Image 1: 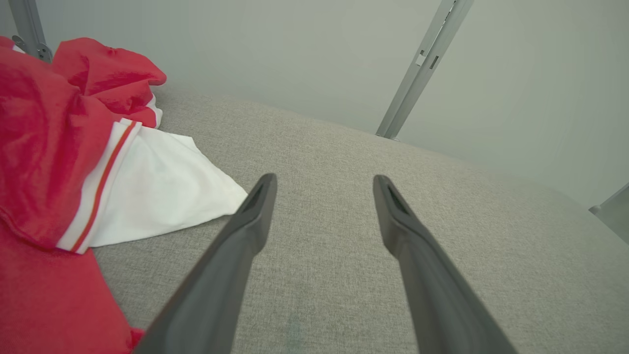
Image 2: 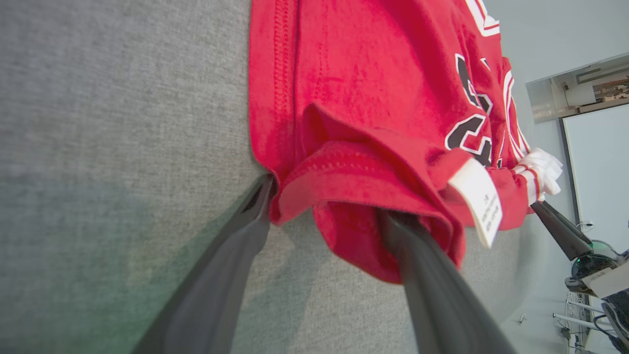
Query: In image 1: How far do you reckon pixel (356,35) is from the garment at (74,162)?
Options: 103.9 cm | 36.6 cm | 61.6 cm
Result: 61.6 cm
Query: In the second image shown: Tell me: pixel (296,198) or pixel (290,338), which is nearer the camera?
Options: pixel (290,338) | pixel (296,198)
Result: pixel (296,198)
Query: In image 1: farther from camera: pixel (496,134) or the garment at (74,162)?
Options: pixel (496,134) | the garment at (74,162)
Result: pixel (496,134)
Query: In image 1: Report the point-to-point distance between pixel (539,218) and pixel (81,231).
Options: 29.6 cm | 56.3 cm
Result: 56.3 cm
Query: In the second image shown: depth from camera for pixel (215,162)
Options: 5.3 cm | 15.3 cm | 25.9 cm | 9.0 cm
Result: 9.0 cm
